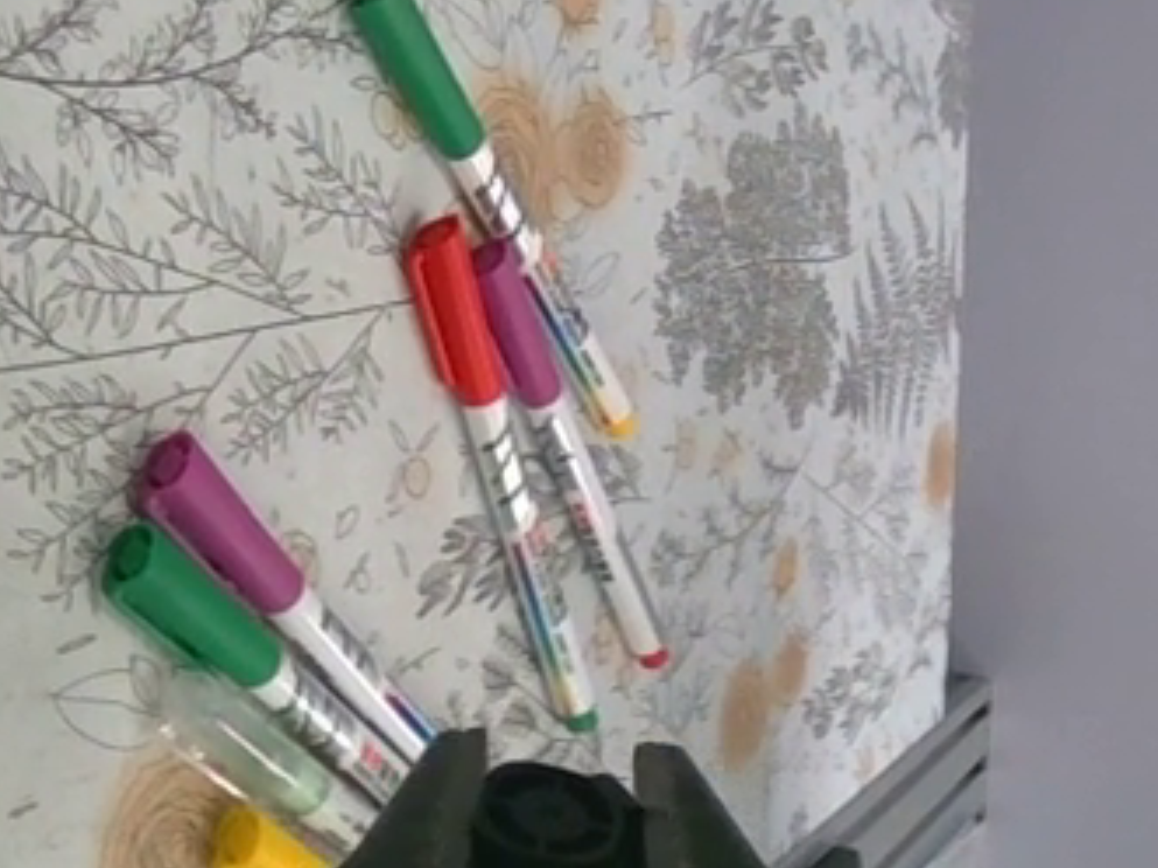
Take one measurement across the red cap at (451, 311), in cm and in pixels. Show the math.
Physical span ≈ 4.2 cm
Edges: (429, 224), (476, 407)
Span in the image = √((476 − 429)² + (407 − 224)²) = 189 px
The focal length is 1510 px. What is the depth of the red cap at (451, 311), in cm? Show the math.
Distance from the camera = focal length × physical span ÷ span in the image = 1510 × 4.2 ÷ 189 = 33.6 cm
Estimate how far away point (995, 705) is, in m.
0.780
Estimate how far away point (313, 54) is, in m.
0.289
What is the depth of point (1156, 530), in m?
0.715
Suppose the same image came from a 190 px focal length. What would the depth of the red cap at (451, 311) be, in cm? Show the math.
Distance from the camera = focal length × physical span ÷ span in the image = 190 × 4.2 ÷ 189 = 4.2 cm
